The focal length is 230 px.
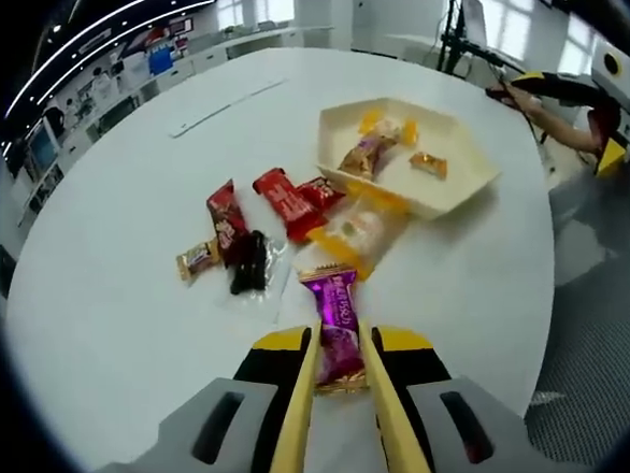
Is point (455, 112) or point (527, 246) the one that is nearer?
point (527, 246)

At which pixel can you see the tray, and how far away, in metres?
[456,191], 0.199 metres

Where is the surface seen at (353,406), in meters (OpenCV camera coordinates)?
(0.021, 0.108, 0.112)

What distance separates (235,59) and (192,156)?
2.830 ft

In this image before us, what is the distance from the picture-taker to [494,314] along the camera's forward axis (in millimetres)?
130

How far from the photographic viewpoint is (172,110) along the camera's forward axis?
439 mm

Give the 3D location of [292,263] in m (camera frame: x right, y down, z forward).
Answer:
(-0.017, 0.021, 0.174)

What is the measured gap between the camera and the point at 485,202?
0.194m

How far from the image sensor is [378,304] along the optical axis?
5.92 inches

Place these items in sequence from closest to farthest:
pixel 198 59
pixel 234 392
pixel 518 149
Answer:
pixel 234 392
pixel 518 149
pixel 198 59

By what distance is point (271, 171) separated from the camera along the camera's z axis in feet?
0.713

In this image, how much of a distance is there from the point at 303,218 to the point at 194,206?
13.0 centimetres

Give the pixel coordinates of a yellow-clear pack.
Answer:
(354, 234)

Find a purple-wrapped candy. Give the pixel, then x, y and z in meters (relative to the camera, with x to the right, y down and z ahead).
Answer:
(338, 331), at (0.013, 0.057, 0.127)

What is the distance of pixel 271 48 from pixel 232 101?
81.9cm

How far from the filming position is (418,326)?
138 millimetres

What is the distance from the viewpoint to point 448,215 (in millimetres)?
188

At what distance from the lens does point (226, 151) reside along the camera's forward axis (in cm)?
27.6

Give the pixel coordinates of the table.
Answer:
[117,299]

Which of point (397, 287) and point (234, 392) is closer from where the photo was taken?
point (234, 392)

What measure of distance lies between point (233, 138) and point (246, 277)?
0.746 feet
